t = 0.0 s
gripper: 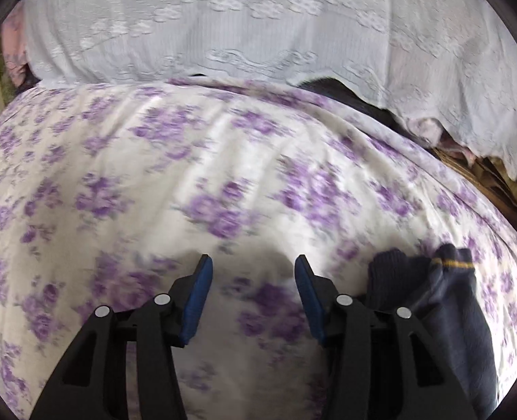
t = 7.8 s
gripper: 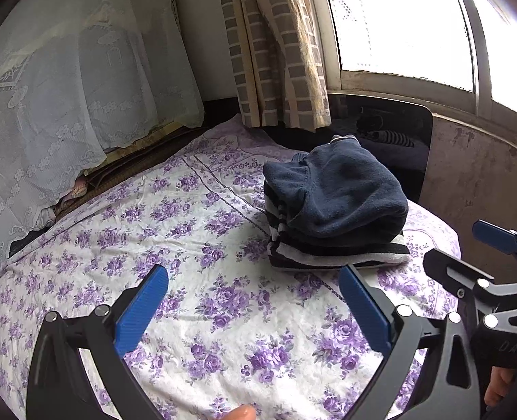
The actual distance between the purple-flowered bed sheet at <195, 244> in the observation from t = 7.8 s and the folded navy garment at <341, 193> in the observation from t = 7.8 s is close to 24.5 cm.
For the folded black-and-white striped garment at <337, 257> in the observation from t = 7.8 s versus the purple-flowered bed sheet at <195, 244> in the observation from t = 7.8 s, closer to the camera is the folded black-and-white striped garment.
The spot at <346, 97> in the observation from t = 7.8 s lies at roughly 52.5 cm from the camera.
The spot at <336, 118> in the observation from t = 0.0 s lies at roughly 22.8 cm from the camera.
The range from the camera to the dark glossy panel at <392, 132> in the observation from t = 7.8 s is 50.8 cm.
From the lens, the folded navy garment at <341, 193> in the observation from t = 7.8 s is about 25.3 cm away.
